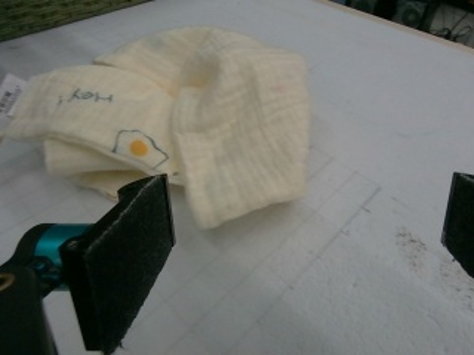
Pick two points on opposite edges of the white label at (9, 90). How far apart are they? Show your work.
Real size ≈ 2.5 cm
Opposite edges: (0, 113), (15, 77)
Apparent size = √((15 - 0)² + (113 - 77)²) = 39 px
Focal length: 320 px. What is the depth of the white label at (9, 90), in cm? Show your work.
Distance from the camera = focal length · real size / apparent size = 320 · 2.5 / 39 = 20.5 cm
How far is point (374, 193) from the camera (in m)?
0.213
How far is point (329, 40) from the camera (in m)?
0.375
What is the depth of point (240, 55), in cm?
19.6
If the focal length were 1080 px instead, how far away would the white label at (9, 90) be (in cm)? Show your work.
Distance from the camera = focal length · real size / apparent size = 1080 · 2.5 / 39 = 69.2 cm
